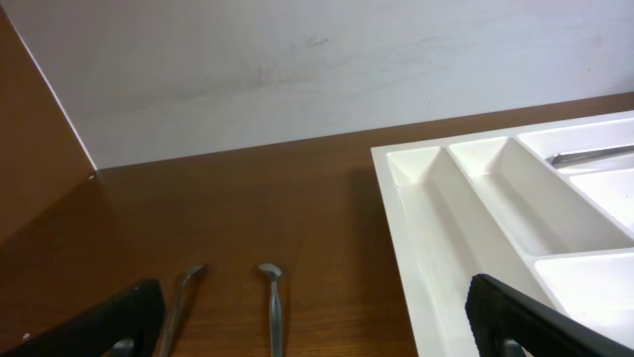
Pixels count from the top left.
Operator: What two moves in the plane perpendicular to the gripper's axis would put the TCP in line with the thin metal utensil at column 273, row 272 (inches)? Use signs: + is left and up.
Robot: [+1.8, -6.2]
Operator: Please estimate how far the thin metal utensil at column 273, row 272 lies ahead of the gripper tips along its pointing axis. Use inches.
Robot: 7.2
